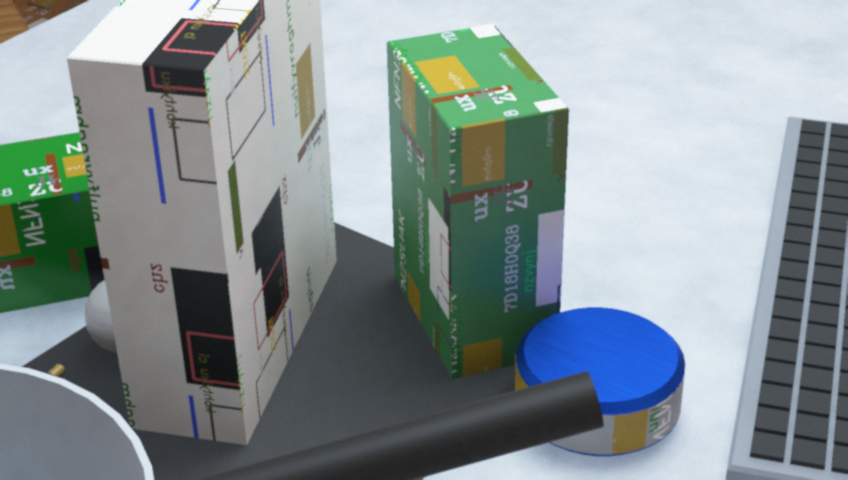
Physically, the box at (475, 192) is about 0.18 metres in length.
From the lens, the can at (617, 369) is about 0.71 metres away.
